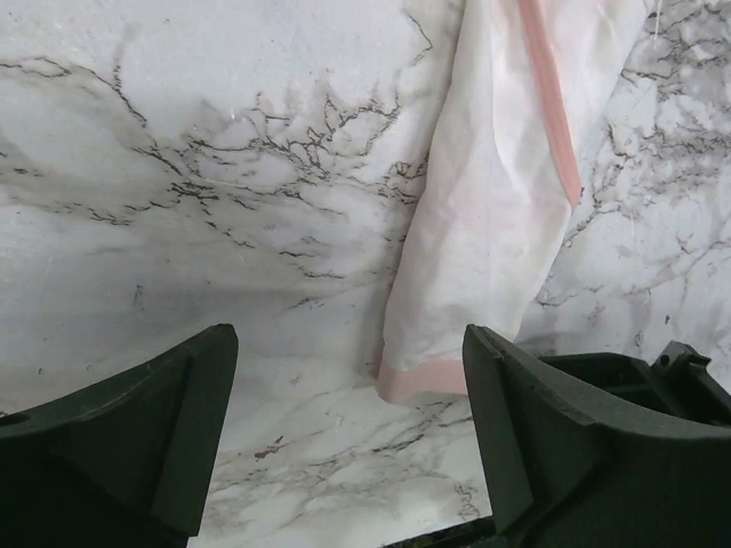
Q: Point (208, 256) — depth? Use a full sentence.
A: The z-distance from the camera to point (208, 256) is 6.1 inches.
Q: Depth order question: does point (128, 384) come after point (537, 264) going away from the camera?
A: Nope.
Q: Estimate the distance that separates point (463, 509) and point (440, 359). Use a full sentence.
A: Measured in 3D, the distance from point (463, 509) to point (440, 359) is 5.2 inches.
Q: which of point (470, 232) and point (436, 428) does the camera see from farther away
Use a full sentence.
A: For point (470, 232) versus point (436, 428), the deeper object is point (436, 428).
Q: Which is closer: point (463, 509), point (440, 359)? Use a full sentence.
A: Out of point (463, 509) and point (440, 359), closest to the camera is point (440, 359).
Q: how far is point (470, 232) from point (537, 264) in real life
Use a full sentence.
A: Going straight from point (537, 264) to point (470, 232) covers 1.8 inches.
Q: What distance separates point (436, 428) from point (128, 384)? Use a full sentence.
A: The segment joining point (436, 428) and point (128, 384) has a length of 7.1 inches.
